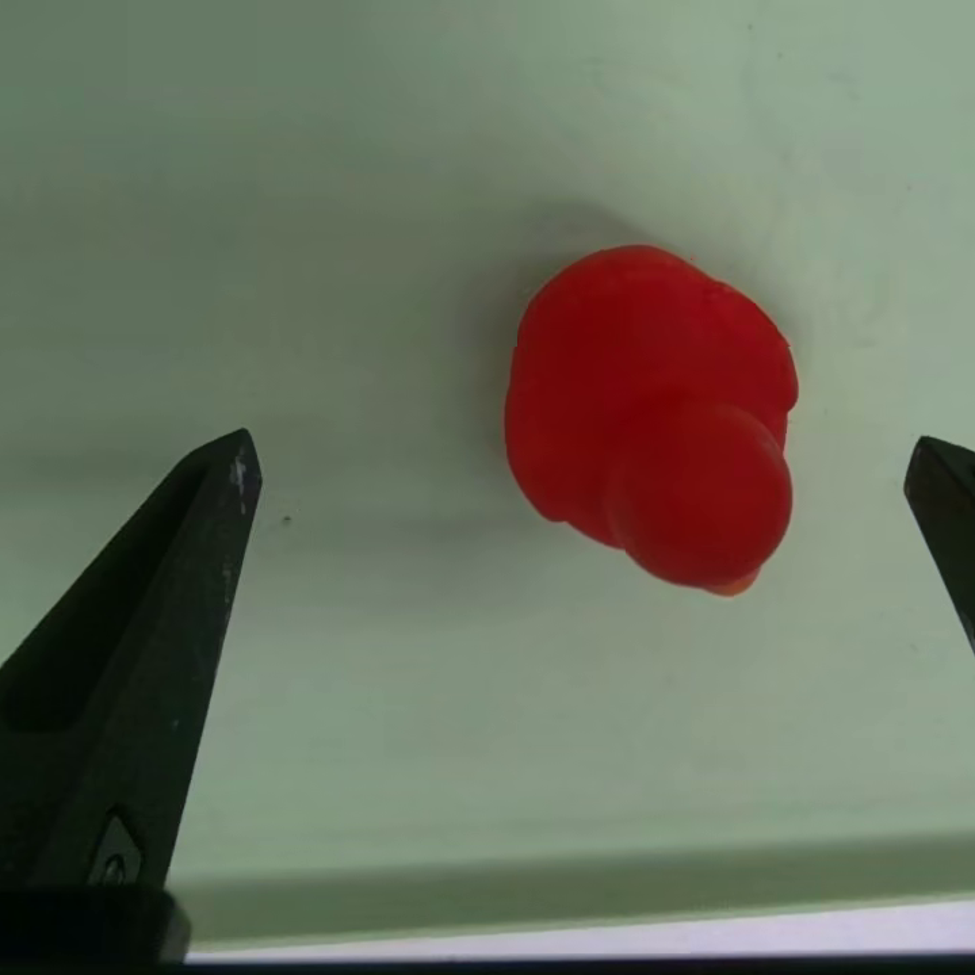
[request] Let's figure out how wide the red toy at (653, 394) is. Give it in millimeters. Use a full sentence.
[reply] To grasp the red toy at (653, 394), the gripper must open about 45 mm.
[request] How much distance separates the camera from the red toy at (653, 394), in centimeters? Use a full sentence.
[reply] The camera sees the red toy at (653, 394) at a depth of 12.5 cm.
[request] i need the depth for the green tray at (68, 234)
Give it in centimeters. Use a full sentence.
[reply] The green tray at (68, 234) has a depth from the camera of 13.7 cm.
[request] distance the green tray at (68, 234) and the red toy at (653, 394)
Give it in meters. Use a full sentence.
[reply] Going straight from the green tray at (68, 234) to the red toy at (653, 394) covers 0.095 m.
